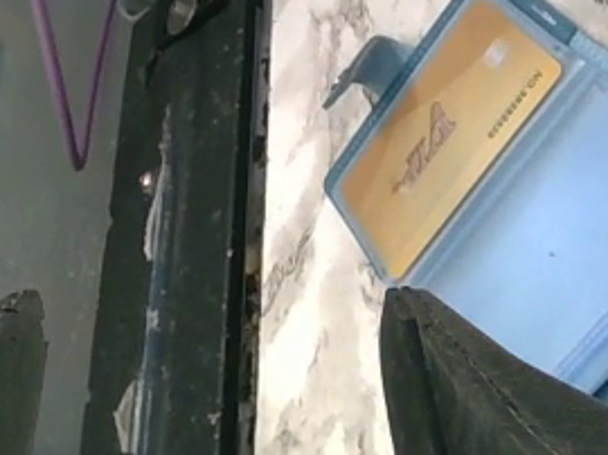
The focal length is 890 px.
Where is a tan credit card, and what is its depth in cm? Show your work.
Pixel: (485, 77)
Endpoints: (364, 231), (521, 30)
Size in pixels = sqrt((521 - 364)^2 + (231 - 30)^2) = 255 px
Physical size: about 8.5 cm
Depth = focal length * physical size / size in pixels = 890 * 8.5 / 255 = 29.7 cm
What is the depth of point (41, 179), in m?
0.65
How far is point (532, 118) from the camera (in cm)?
25.9
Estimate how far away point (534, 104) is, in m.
0.26
